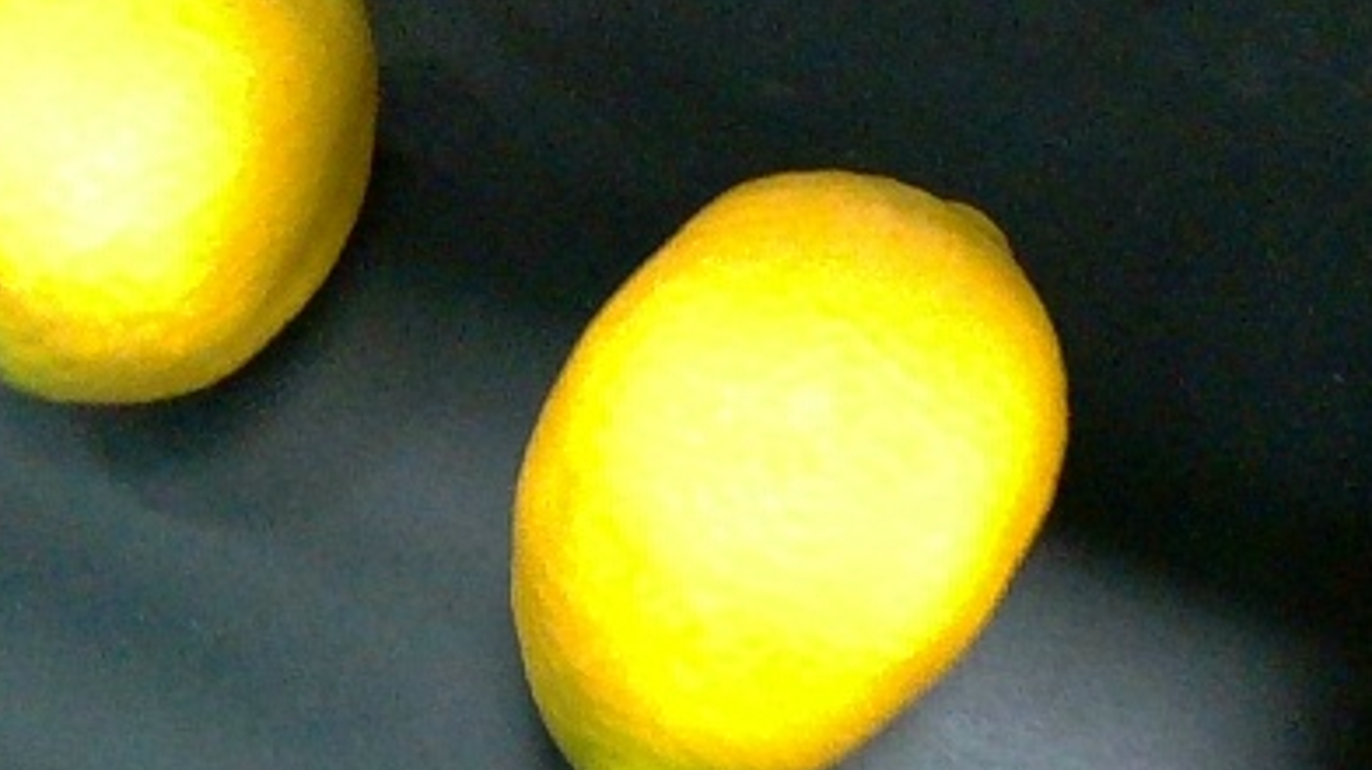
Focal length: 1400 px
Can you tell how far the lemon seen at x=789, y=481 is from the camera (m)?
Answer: ~0.152 m
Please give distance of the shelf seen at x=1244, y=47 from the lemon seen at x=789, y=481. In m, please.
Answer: ~0.144 m
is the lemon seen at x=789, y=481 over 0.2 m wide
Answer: no
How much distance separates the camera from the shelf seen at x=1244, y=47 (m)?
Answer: ~0.240 m
